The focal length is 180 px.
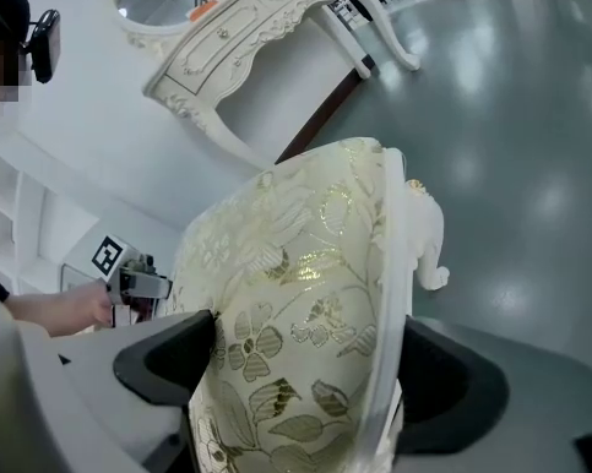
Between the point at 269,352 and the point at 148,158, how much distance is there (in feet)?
3.554

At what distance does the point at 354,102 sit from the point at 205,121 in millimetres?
870

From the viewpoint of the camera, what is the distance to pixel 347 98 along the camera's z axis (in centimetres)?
97.0

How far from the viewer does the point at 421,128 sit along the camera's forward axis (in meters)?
0.553

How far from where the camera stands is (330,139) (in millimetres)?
915

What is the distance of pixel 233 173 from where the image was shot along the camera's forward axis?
0.990 m

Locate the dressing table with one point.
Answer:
(254, 20)

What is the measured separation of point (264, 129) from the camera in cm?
89.9

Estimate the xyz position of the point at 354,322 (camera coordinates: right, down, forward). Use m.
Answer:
(0.026, 0.039, 0.078)

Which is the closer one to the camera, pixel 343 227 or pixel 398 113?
pixel 343 227

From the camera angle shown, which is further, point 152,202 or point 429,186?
point 152,202

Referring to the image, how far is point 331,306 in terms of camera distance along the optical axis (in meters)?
0.086

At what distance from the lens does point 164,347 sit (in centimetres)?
6.8

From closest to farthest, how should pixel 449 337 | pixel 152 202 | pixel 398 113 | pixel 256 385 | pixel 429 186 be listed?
pixel 449 337 < pixel 256 385 < pixel 429 186 < pixel 398 113 < pixel 152 202

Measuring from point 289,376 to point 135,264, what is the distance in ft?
1.178

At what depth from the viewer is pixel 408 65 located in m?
0.644

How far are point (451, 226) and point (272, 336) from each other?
534 millimetres

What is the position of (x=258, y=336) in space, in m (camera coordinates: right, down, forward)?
(-0.021, 0.056, 0.098)
